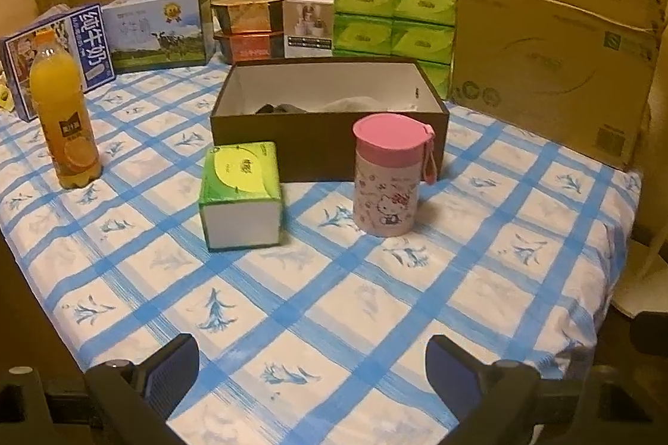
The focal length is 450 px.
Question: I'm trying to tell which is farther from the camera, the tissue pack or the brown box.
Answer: The brown box.

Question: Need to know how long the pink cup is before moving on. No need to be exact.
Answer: ~159 millimetres.

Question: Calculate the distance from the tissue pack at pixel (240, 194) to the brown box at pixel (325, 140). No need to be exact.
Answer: ~168 millimetres.

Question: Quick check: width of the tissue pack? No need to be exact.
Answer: ~100 millimetres.

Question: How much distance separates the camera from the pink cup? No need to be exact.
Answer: ~528 millimetres.

